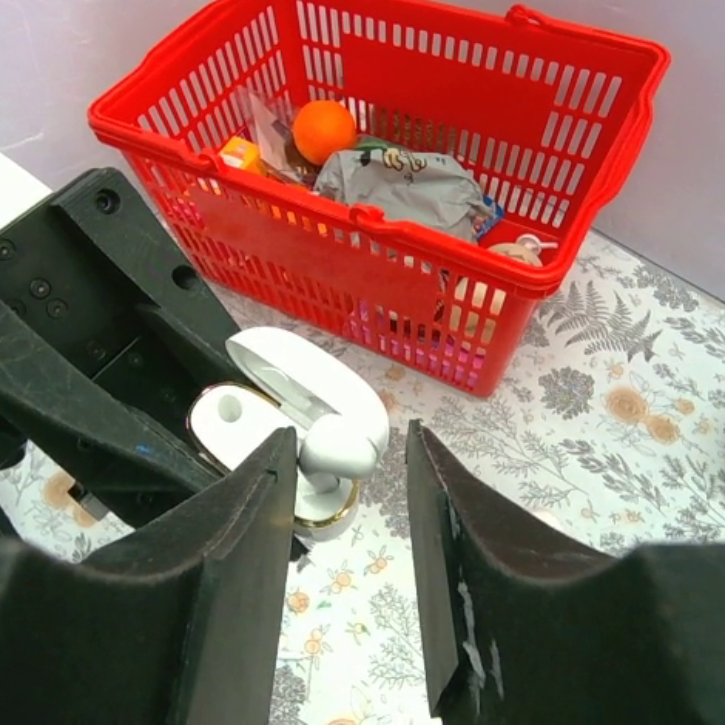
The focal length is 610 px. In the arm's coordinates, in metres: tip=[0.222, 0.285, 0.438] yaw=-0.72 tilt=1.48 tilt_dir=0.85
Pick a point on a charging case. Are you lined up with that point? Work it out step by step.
Charging case: at (303, 384)
Where the gripper would land if it went straight down: (351, 439)
Gap right in the image ≈ -0.012 m
Gap up in the image ≈ 0.015 m
Image right, in the arm's axes = (cos(yaw), sin(yaw)) = (cos(-0.72), sin(-0.72)) = (0.752, -0.659)
Image up, in the arm's axes = (-sin(yaw), cos(yaw)) = (0.659, 0.752)
Move = gap right * image right + gap up * image up = -0.012 * (0.752, -0.659) + 0.015 * (0.659, 0.752) = (0.001, 0.019) m
Target = tip + move = (0.222, 0.285) + (0.001, 0.019) = (0.223, 0.304) m
Distance to move = sqrt(0.001^2 + 0.019^2) = 0.019 m
Lined up (within 0.02 m)? 0.019 < 0.02, so yes
